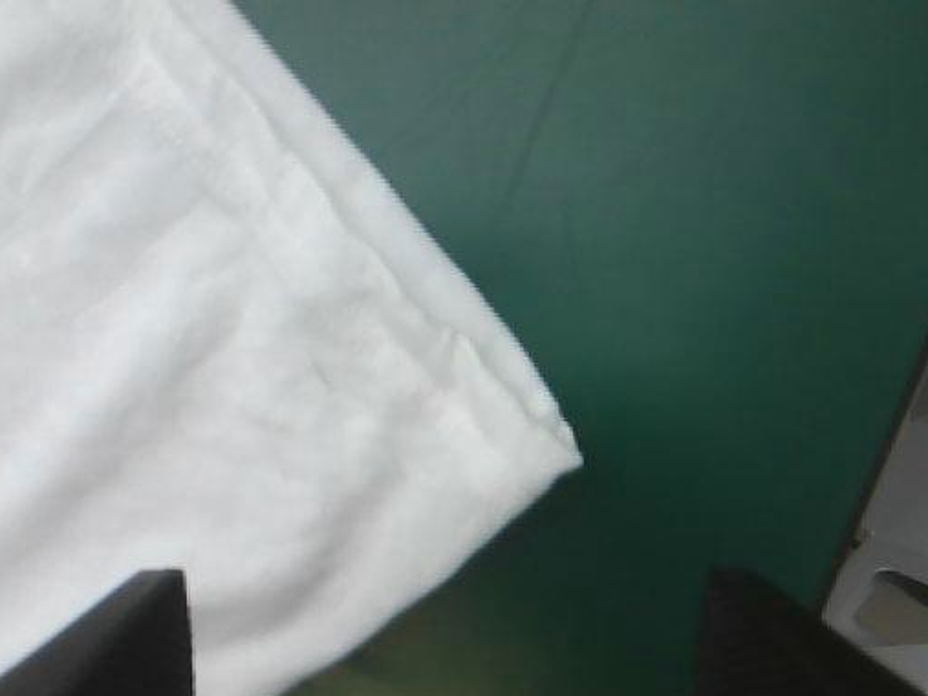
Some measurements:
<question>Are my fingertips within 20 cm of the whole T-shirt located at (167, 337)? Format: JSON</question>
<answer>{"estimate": true}</answer>
